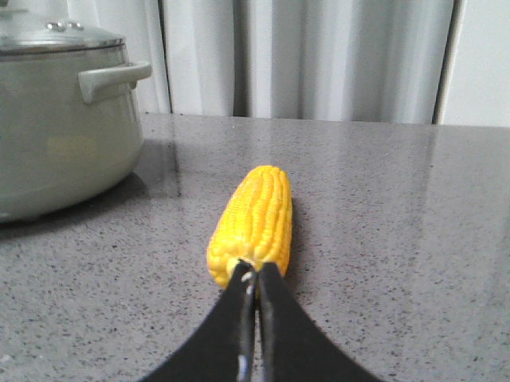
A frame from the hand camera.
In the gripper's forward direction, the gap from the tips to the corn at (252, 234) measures 10.7 centimetres.
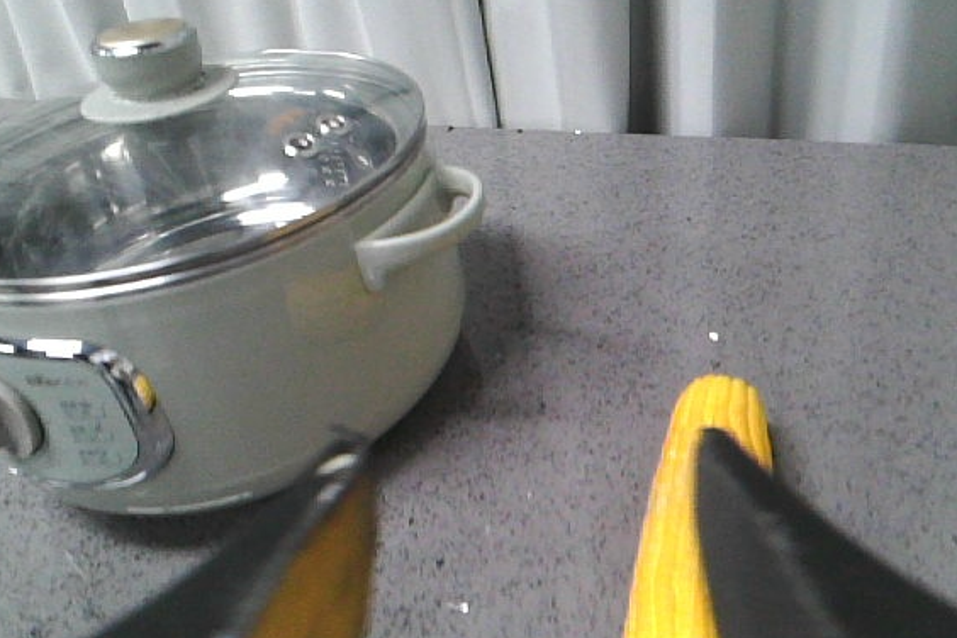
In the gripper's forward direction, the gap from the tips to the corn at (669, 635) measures 10.9 centimetres.
